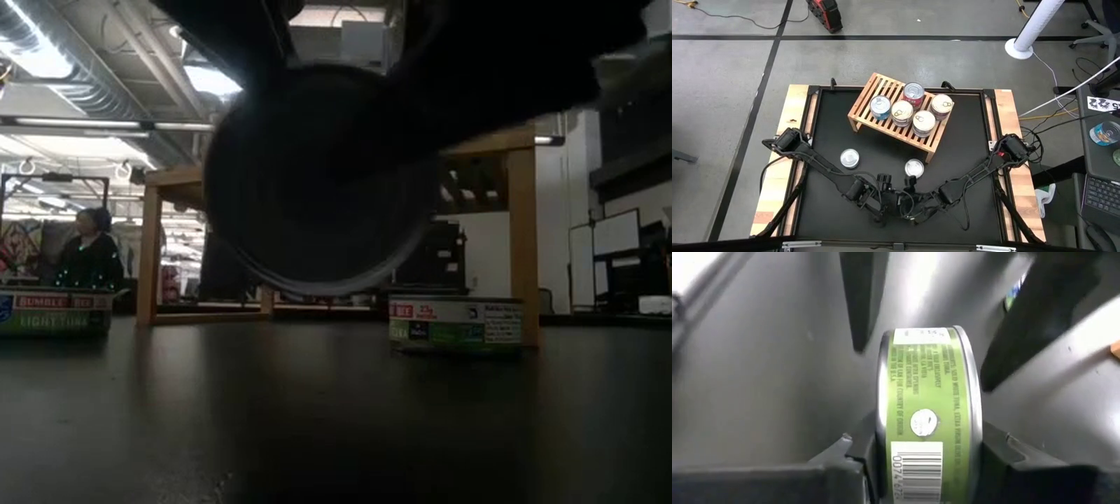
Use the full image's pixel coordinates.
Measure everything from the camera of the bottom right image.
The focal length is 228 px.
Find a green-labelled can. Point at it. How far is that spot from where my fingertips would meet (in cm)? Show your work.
Where the fingertips would meet: at (916, 416), depth: about 10.9 cm
Green-labelled can: at (927, 426), depth: about 7.0 cm
Forward = object depth - fingertip depth = 7.0 - 10.9 = -3.9 cm
Right of the fingertips: about 0.0 cm
Down from the fingertips: about -0.3 cm
Total distance = sqrt(forward^2 + right^2 + down^2) = sqrt((-3.9)^2 + 0.0^2 + (-0.3)^2) = 3.9 cm
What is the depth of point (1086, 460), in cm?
22.7
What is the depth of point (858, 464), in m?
0.06
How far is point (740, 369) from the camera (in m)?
0.17
